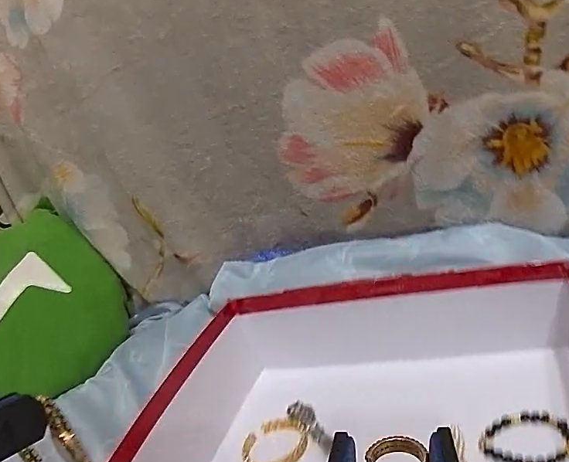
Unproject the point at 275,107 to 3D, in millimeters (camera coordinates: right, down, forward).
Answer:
(-14, -134, 513)

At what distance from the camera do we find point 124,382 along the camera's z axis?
55.9cm

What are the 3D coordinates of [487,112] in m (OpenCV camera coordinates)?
(0.192, -0.125, 0.435)

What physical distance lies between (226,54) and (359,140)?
173mm

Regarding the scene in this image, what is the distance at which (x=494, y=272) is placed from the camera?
1.206 ft

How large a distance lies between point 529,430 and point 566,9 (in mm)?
370

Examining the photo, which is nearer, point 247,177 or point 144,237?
point 247,177

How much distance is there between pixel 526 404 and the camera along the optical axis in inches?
12.70

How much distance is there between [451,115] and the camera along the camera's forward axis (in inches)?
17.87

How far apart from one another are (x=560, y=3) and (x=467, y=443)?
15.43 inches

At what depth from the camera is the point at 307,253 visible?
588mm

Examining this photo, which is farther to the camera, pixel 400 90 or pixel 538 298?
pixel 400 90

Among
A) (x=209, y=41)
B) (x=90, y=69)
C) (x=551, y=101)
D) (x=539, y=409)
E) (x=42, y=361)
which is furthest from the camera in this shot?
(x=42, y=361)

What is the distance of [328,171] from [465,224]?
16.5 centimetres

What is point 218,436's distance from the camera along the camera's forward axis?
1.341 feet

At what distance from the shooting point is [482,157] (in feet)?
1.519

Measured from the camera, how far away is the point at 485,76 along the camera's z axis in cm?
41.7

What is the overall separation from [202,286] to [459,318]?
399 mm

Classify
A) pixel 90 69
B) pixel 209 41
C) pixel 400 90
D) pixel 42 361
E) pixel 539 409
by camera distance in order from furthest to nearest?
1. pixel 42 361
2. pixel 90 69
3. pixel 209 41
4. pixel 400 90
5. pixel 539 409

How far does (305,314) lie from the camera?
0.449 metres

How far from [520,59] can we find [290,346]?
0.359 metres

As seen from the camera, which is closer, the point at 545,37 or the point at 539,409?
the point at 539,409

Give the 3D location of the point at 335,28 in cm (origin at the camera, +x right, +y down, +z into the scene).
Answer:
(4.0, -20.1, 44.1)
